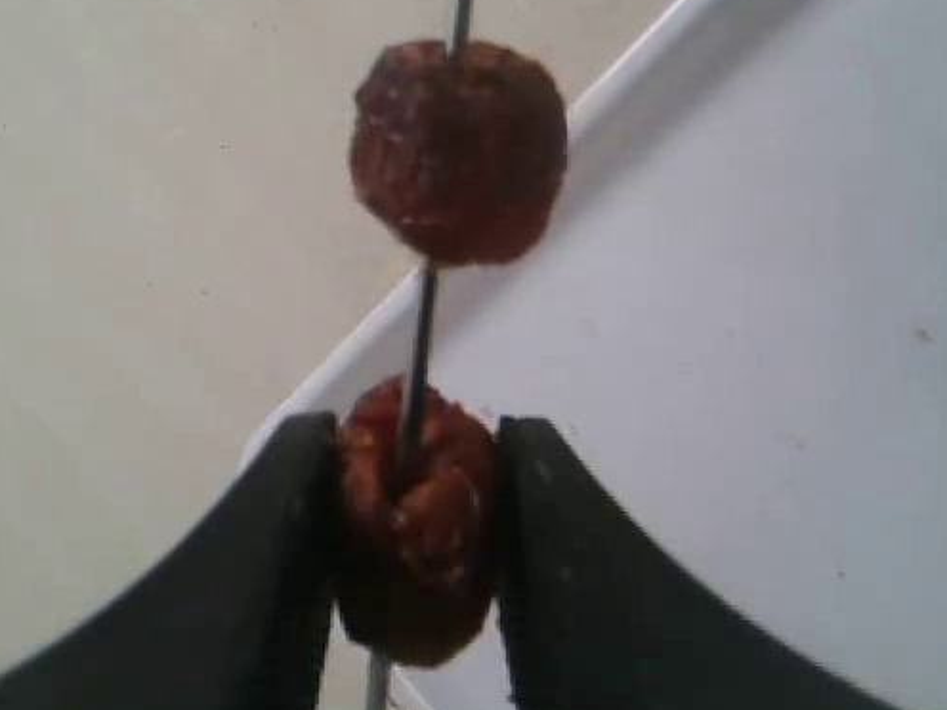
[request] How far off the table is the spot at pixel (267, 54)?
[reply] 0 millimetres
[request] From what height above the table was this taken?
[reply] 230 millimetres
